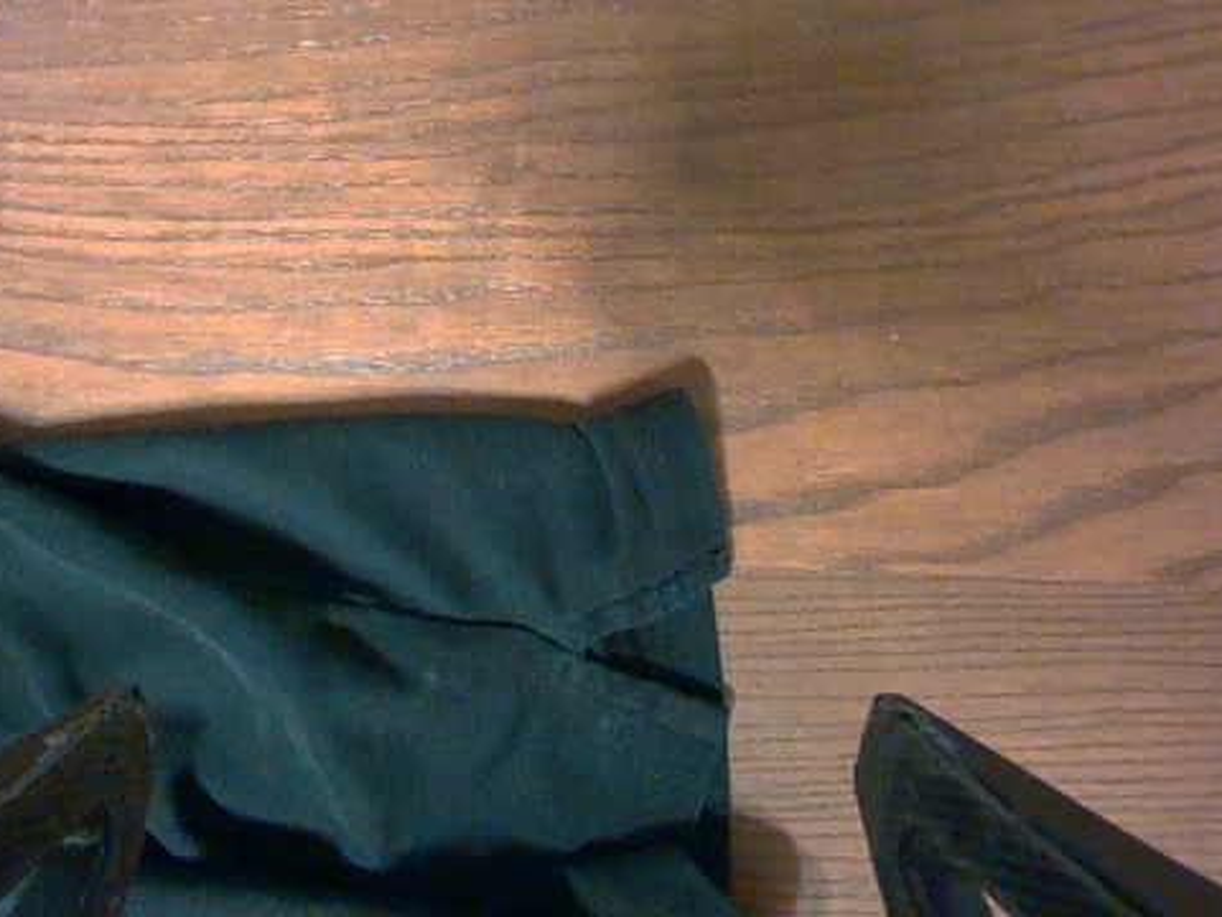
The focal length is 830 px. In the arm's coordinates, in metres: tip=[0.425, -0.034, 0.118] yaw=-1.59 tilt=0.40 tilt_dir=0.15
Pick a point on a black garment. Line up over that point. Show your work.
Black garment: pixel (390, 597)
Where the gripper would land: (539, 570)
Gap right in the image ≈ -0.041 m
Gap up in the image ≈ -0.009 m
Image right, in the arm's axes = (cos(yaw), sin(yaw)) = (cos(-1.59), sin(-1.59)) = (-0.019, -1.000)
Image up, in the arm's axes = (-sin(yaw), cos(yaw)) = (1.000, -0.019)
Move = gap right × image right + gap up × image up = -0.041 × (-0.019, -1.000) + (-0.009) × (1.000, -0.019) = (-0.008, 0.041) m
Target = tip + move = (0.425, -0.034) + (-0.008, 0.041) = (0.417, 0.007) m
Length of the move = √((-0.008)² + 0.041²) = 0.042 m
Lined up before moving (within 0.02 m)? 0.042 ≥ 0.02, so no
